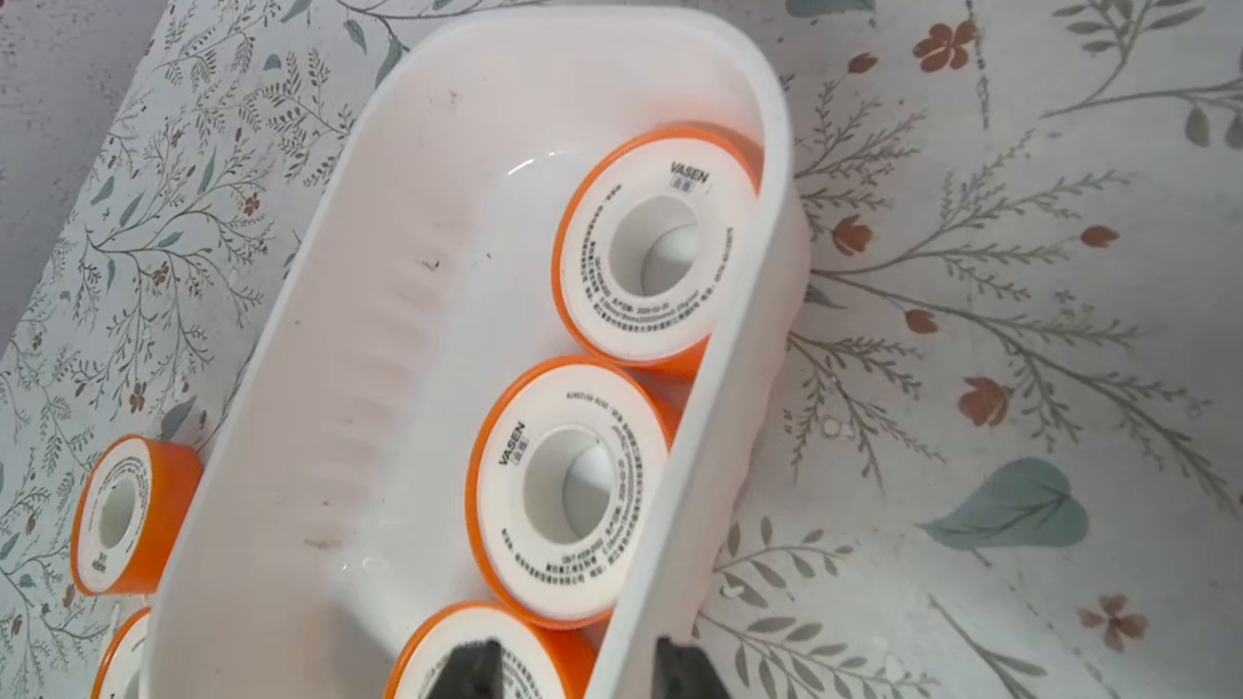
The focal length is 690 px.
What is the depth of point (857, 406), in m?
0.191
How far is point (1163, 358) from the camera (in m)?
0.158
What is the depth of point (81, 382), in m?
0.458
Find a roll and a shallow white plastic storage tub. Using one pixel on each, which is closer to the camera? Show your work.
Roll: pixel (647, 240), depth: about 22.5 cm
Shallow white plastic storage tub: pixel (319, 556), depth: about 26.4 cm
Depths: 22.5 < 26.4
Answer: roll
